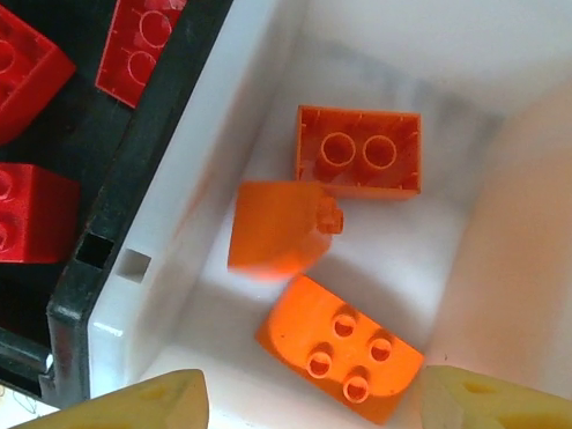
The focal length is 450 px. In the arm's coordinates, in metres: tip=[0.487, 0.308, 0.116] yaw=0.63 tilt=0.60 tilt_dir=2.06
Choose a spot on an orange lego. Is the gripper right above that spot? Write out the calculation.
Orange lego: at (331, 344)
Going straight down, the gripper lands at: (293, 345)
Offset right in the image ≈ 0.014 m
Offset up in the image ≈ 0.000 m
Image right, in the arm's axes = (cos(yaw), sin(yaw)) = (cos(0.63), sin(0.63)) = (0.808, 0.589)
Image up, in the arm's axes = (-sin(yaw), cos(yaw)) = (-0.589, 0.808)
Move = offset right × image right + offset up × image up = 0.014 × (0.808, 0.589) + 0.000 × (-0.589, 0.808) = (0.011, 0.008) m
Target = tip + move = (0.487, 0.308) + (0.011, 0.008) = (0.498, 0.316) m
Distance to move = √(0.011² + 0.008²) = 0.014 m
Lined up (within 0.02 m)? 0.014 < 0.02, so yes
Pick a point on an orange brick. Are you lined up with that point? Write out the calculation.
Orange brick: at (287, 220)
Going straight down, the gripper lands at: (293, 345)
Offset right in the image ≈ -0.004 m
Offset up in the image ≈ 0.042 m
Image right, in the arm's axes = (cos(yaw), sin(yaw)) = (cos(0.63), sin(0.63)) = (0.808, 0.589)
Image up, in the arm's axes = (-sin(yaw), cos(yaw)) = (-0.589, 0.808)
Move = offset right × image right + offset up × image up = -0.004 × (0.808, 0.589) + 0.042 × (-0.589, 0.808) = (-0.028, 0.032) m
Target = tip + move = (0.487, 0.308) + (-0.028, 0.032) = (0.459, 0.340) m
Distance to move = √((-0.028)² + 0.032²) = 0.043 m
Lined up (within 0.02 m)? 0.043 ≥ 0.02, so no
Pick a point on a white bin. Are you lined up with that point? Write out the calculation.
White bin: at (528, 61)
Going straight down, the gripper lands at: (293, 345)
Offset right in the image ≈ 0.082 m
Offset up in the image ≈ 0.100 m
Image right, in the arm's axes = (cos(yaw), sin(yaw)) = (cos(0.63), sin(0.63)) = (0.808, 0.589)
Image up, in the arm's axes = (-sin(yaw), cos(yaw)) = (-0.589, 0.808)
Move = offset right × image right + offset up × image up = 0.082 × (0.808, 0.589) + 0.100 × (-0.589, 0.808) = (0.007, 0.129) m
Target = tip + move = (0.487, 0.308) + (0.007, 0.129) = (0.494, 0.437) m
Distance to move = √(0.007² + 0.129²) = 0.129 m
Lined up (within 0.02 m)? 0.129 ≥ 0.02, so no
